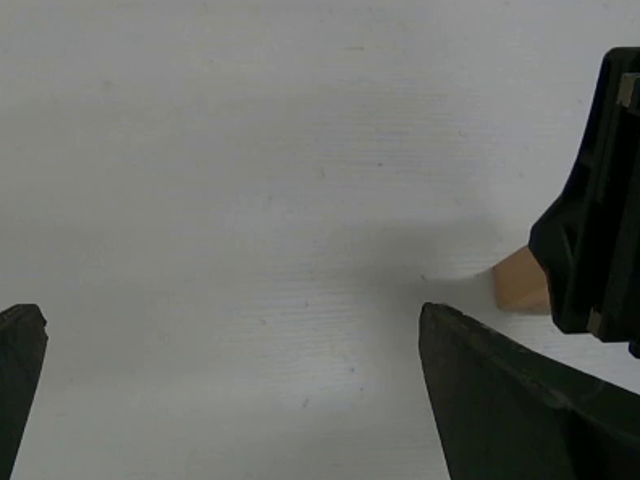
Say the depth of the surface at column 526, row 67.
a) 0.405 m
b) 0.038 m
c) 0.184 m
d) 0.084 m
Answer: a
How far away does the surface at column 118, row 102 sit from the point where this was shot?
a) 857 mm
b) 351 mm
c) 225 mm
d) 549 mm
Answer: b
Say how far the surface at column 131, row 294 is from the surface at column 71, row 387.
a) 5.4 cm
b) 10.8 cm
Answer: a
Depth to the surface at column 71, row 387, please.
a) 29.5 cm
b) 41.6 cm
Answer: a
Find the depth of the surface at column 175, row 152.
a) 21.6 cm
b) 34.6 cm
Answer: b
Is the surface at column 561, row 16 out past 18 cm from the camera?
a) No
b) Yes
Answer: b
